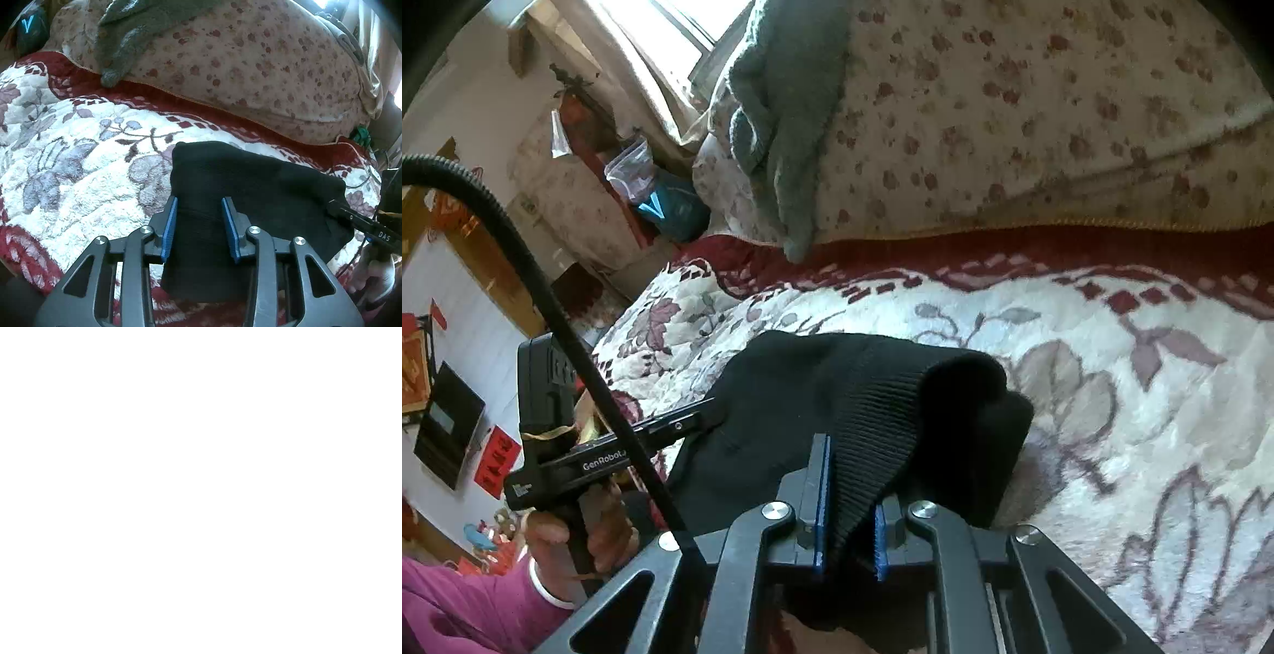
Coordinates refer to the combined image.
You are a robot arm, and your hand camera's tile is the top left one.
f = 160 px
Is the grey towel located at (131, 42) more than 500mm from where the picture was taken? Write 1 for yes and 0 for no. 0
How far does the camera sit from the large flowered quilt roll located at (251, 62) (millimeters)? 368mm
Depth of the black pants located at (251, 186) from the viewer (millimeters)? 155mm
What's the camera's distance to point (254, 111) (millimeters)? 411mm
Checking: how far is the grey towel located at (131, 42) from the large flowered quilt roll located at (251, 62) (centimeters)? 34.5cm
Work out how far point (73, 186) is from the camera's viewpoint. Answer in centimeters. 14.0cm
